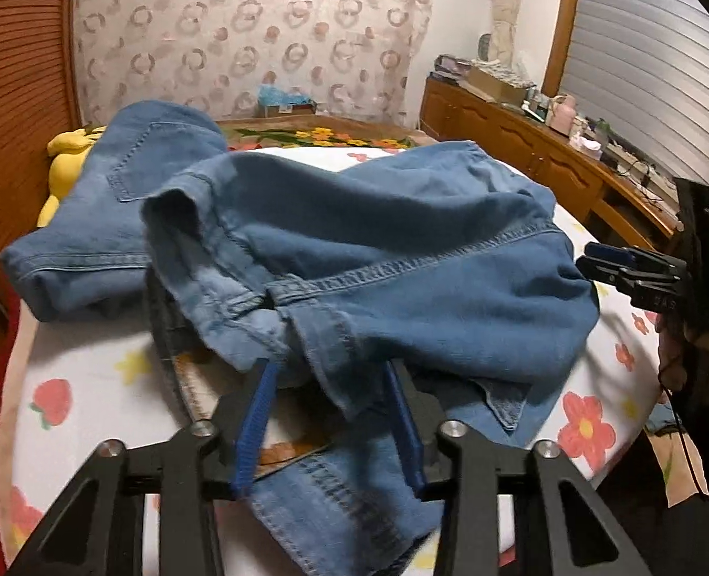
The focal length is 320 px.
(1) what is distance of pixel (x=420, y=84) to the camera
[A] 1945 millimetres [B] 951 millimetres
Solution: A
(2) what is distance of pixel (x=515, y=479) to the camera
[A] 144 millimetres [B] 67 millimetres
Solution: B
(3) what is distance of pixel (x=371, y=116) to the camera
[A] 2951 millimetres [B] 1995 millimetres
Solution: B
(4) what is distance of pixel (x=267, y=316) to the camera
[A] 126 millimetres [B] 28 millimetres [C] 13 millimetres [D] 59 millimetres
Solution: A
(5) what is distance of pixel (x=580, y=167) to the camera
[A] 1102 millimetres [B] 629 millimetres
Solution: A
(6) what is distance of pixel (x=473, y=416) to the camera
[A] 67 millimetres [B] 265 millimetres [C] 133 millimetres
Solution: C
